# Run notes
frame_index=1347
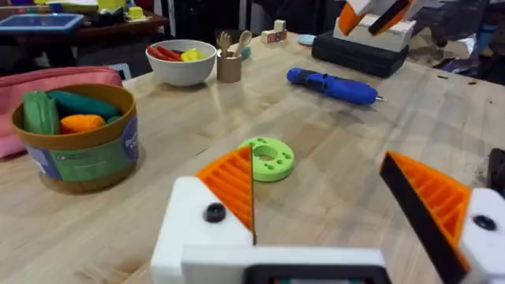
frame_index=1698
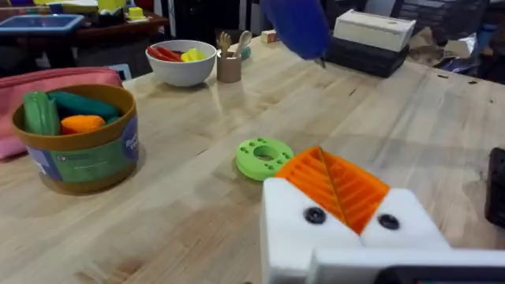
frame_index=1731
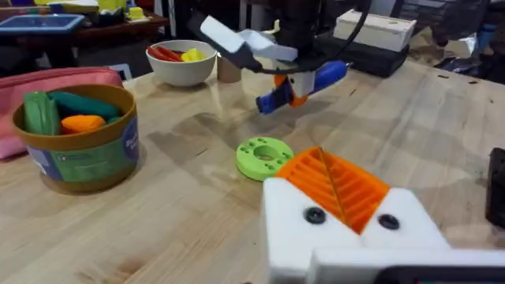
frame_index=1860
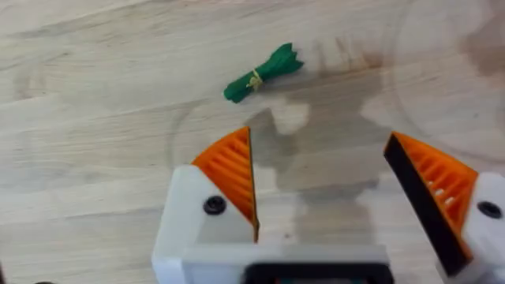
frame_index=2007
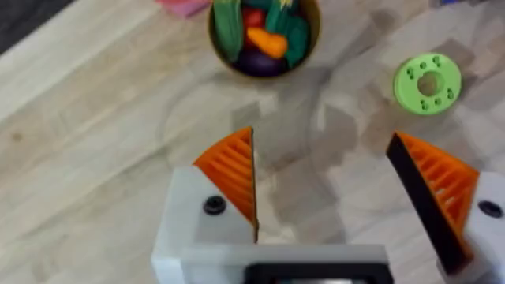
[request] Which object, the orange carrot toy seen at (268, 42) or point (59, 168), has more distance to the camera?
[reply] Point (59, 168)
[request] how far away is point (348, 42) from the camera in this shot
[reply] Approximately 45.8 cm
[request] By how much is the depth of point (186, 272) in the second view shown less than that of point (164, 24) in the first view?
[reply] 125.1 cm
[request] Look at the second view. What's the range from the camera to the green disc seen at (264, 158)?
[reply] Approximately 45.4 cm
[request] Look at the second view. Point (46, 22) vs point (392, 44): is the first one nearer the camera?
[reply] No
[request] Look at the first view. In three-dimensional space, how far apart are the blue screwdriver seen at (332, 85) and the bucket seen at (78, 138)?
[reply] Approximately 49.6 cm
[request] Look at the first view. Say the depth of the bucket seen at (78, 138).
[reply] Approximately 31.8 cm
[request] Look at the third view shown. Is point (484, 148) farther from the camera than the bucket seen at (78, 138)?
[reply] Yes
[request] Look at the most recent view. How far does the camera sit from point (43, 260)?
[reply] Approximately 49.4 cm
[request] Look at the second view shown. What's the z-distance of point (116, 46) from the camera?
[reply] Approximately 155.8 cm
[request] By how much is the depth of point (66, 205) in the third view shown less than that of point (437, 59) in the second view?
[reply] 107.1 cm
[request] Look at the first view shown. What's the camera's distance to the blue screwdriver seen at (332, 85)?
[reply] Approximately 62.6 cm
